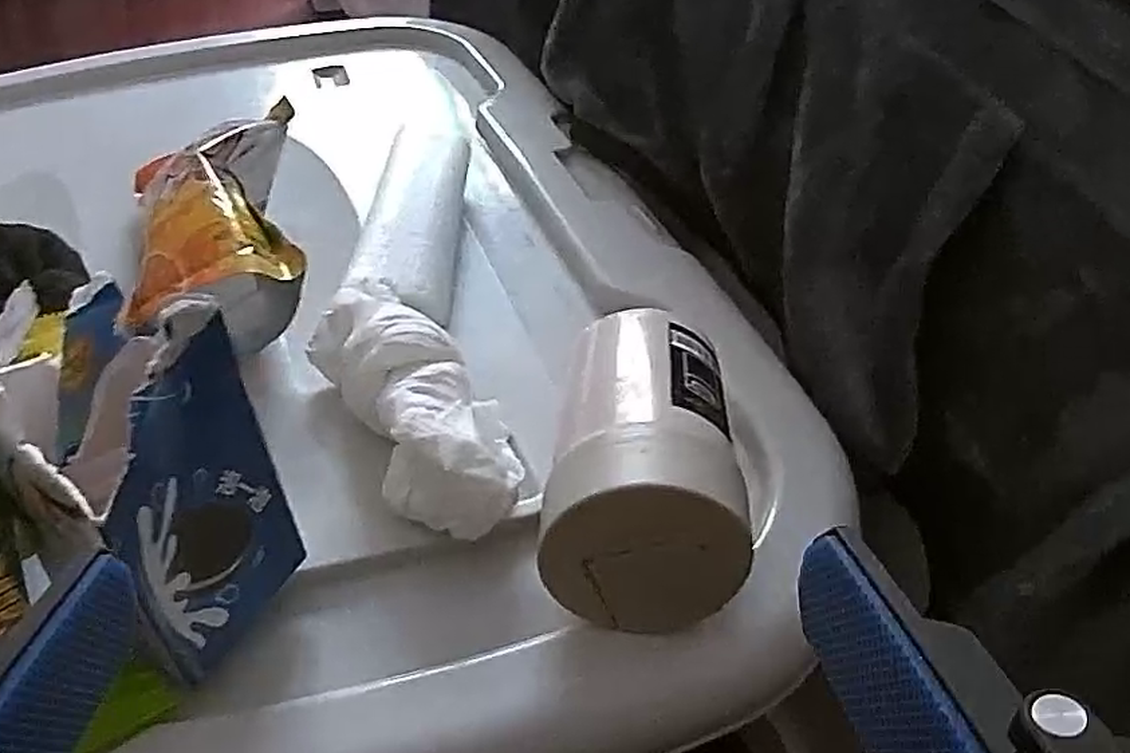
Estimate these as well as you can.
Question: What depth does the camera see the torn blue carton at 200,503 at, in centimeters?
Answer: The camera is 16.3 centimeters from the torn blue carton at 200,503.

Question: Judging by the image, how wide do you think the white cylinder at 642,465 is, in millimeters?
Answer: Approximately 46 millimeters.

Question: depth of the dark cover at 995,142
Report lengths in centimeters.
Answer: It's roughly 20.4 centimeters from the lens.

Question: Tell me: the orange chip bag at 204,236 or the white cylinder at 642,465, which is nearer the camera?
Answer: Looks like the white cylinder.

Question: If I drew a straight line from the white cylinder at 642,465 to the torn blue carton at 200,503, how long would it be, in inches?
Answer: Estimated: 3.7 inches.

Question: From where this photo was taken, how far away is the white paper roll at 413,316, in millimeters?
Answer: The depth is 241 millimeters.

